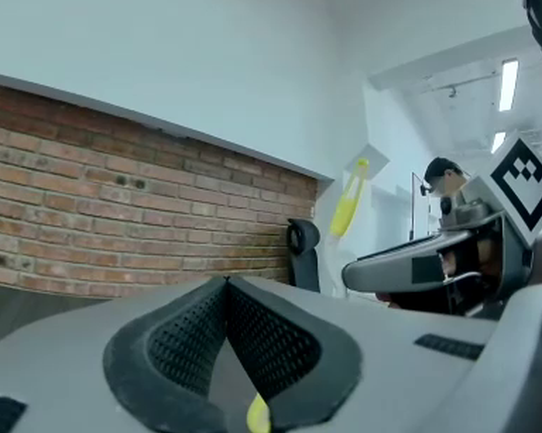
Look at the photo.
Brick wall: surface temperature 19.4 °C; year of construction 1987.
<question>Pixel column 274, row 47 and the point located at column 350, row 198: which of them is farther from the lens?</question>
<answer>Pixel column 274, row 47</answer>
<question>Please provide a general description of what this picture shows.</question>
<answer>The picture shows a wrist-level view of dark gripper fingers in a room with a brick and white wall, with a yellow object, a device bearing a black-and-white marker and a person wearing a cap in view.</answer>
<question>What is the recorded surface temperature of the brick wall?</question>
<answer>19.4 °C</answer>
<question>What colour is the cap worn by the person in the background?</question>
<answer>The cap is black.</answer>
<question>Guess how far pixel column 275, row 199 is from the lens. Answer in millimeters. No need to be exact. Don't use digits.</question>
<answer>One thousand one hundred seventy-three millimetres</answer>
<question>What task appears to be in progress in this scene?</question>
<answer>A gripper-equipped device appears to be being used to handle a yellow object, although the exact task is not clear.</answer>
